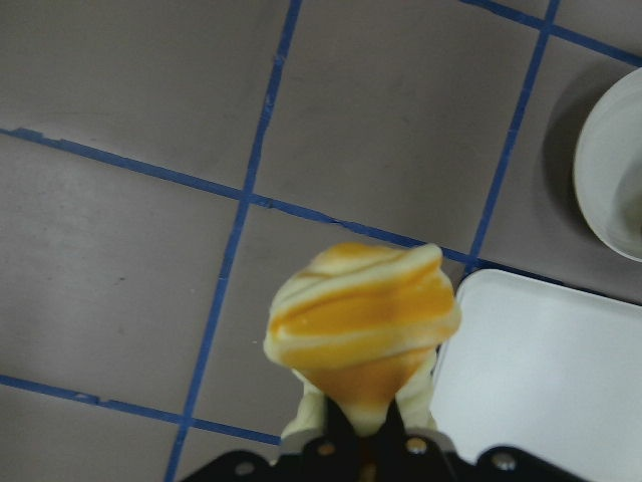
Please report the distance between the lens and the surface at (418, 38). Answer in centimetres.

The camera is 44.1 cm from the surface at (418, 38).

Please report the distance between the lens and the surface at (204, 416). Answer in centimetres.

The camera is 48.1 cm from the surface at (204, 416).

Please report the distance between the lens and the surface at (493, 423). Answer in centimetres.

The camera is 50.7 cm from the surface at (493, 423).

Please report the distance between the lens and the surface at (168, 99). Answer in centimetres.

The camera is 43.0 cm from the surface at (168, 99).

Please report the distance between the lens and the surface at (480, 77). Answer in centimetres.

The camera is 45.2 cm from the surface at (480, 77).

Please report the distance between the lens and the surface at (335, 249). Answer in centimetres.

The camera is 14.0 cm from the surface at (335, 249).

